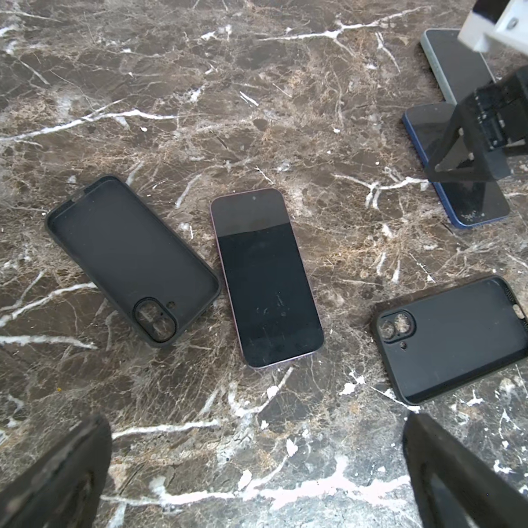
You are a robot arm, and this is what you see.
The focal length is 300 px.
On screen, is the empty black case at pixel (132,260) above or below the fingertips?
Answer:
above
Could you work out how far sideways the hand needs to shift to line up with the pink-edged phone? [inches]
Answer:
0.4 in to the right
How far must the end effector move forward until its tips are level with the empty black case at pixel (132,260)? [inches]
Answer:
6.6 in
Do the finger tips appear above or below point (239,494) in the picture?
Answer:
above
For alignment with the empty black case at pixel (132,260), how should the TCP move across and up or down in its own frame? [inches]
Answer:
4.1 in to the left, 0.9 in down
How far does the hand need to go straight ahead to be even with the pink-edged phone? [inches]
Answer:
6.4 in
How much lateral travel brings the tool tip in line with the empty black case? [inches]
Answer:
4.1 in to the left
